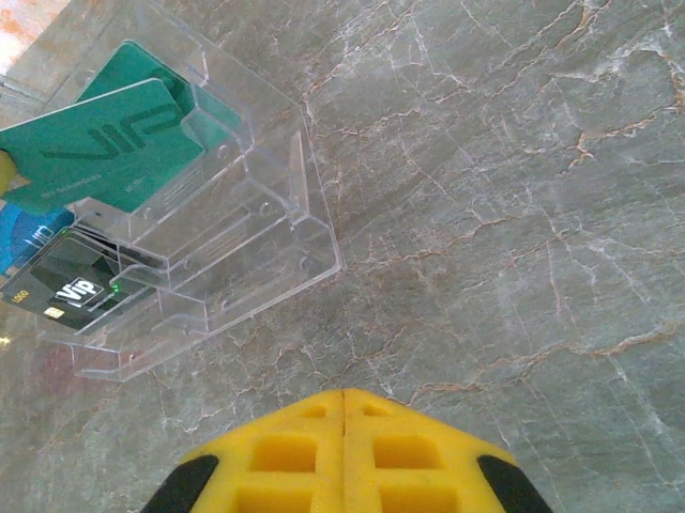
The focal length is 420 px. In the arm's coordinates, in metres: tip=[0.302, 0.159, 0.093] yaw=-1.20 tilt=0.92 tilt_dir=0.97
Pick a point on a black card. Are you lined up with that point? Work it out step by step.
Black card: at (64, 294)
Where the gripper would land if it went straight down: (473, 392)
Error right in the picture ≈ -0.217 m
Error up in the picture ≈ 0.050 m
Picture right, in the arm's axes = (cos(yaw), sin(yaw)) = (cos(-1.20), sin(-1.20)) = (0.362, -0.932)
Picture up, in the arm's axes = (-sin(yaw), cos(yaw)) = (0.932, 0.362)
Move = error right × picture right + error up × picture up = -0.217 × (0.362, -0.932) + 0.050 × (0.932, 0.362) = (-0.032, 0.220) m
New position = tip + move = (0.302, 0.159) + (-0.032, 0.220) = (0.270, 0.379) m
Distance to move = √((-0.032)² + 0.220²) = 0.222 m
Lined up (within 0.02 m)? 0.222 ≥ 0.02, so no
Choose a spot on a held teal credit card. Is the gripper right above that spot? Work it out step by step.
Held teal credit card: at (95, 143)
Where the gripper would land if it went straight down: (473, 392)
Error right in the picture ≈ -0.112 m
Error up in the picture ≈ 0.096 m
Picture right, in the arm's axes = (cos(yaw), sin(yaw)) = (cos(-1.20), sin(-1.20)) = (0.362, -0.932)
Picture up, in the arm's axes = (-sin(yaw), cos(yaw)) = (0.932, 0.362)
Move = error right × picture right + error up × picture up = -0.112 × (0.362, -0.932) + 0.096 × (0.932, 0.362) = (0.049, 0.139) m
New position = tip + move = (0.302, 0.159) + (0.049, 0.139) = (0.351, 0.298) m
Distance to move = √(0.049² + 0.139²) = 0.147 m
Lined up (within 0.02 m)? 0.147 ≥ 0.02, so no
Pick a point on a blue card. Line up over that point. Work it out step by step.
Blue card: at (20, 241)
Where the gripper would land if it went straight down: (473, 392)
Error right in the picture ≈ -0.210 m
Error up in the picture ≈ 0.074 m
Picture right, in the arm's axes = (cos(yaw), sin(yaw)) = (cos(-1.20), sin(-1.20)) = (0.362, -0.932)
Picture up, in the arm's axes = (-sin(yaw), cos(yaw)) = (0.932, 0.362)
Move = error right × picture right + error up × picture up = -0.210 × (0.362, -0.932) + 0.074 × (0.932, 0.362) = (-0.007, 0.223) m
New position = tip + move = (0.302, 0.159) + (-0.007, 0.223) = (0.295, 0.382) m
Distance to move = √((-0.007)² + 0.223²) = 0.223 m
Lined up before the move (within 0.02 m)? 0.223 ≥ 0.02, so no
